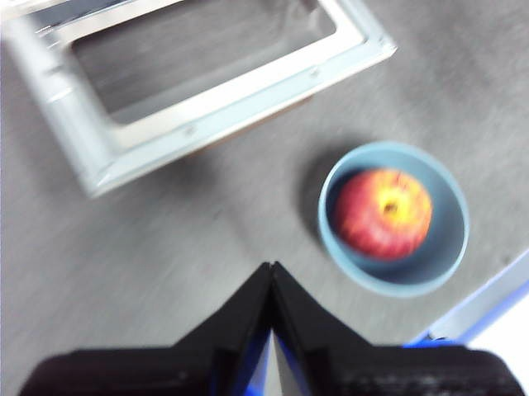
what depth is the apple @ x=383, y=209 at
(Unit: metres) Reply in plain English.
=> Looking through the camera, the apple @ x=383, y=209 is about 0.29 metres away.
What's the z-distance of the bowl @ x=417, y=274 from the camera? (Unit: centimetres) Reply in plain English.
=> The camera is separated from the bowl @ x=417, y=274 by 30 centimetres.
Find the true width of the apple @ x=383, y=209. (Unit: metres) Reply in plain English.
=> Measured across, the apple @ x=383, y=209 comes to 0.07 metres.
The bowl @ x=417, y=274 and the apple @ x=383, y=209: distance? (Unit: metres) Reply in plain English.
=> The direct distance between the bowl @ x=417, y=274 and the apple @ x=383, y=209 works out to 0.06 metres.
